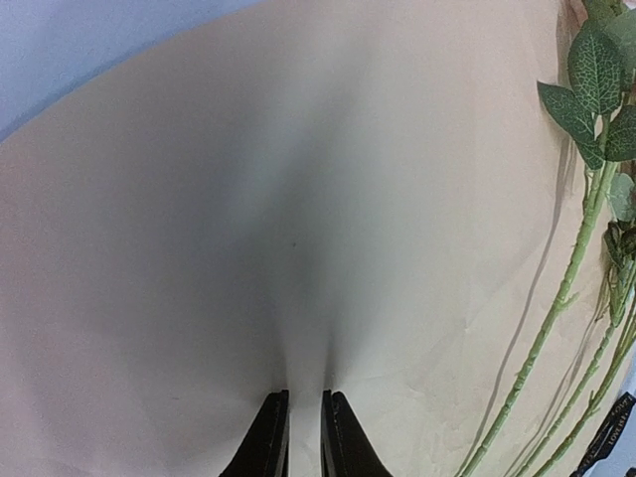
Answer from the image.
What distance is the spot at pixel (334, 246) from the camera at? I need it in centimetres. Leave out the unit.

9.4

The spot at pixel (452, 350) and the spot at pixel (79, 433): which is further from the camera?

spot at pixel (452, 350)

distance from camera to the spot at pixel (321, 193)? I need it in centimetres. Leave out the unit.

9.0

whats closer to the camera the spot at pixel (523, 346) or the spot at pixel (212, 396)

spot at pixel (212, 396)

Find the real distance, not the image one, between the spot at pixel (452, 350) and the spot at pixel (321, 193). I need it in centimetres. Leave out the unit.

8.3

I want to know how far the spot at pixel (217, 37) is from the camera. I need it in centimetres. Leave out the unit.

7.4

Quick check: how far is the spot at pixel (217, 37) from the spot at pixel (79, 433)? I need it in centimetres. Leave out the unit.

11.7

